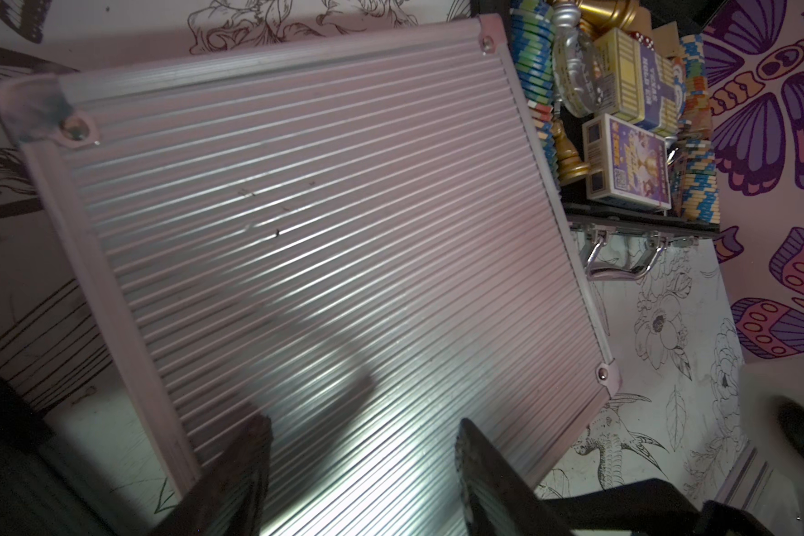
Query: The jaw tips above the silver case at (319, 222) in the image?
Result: no
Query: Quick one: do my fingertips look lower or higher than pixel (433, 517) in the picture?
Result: higher
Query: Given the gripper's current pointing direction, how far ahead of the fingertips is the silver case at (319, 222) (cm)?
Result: 4.5 centimeters
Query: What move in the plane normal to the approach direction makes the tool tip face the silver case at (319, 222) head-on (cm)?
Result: left: 1.7 centimeters, then up: 5.0 centimeters
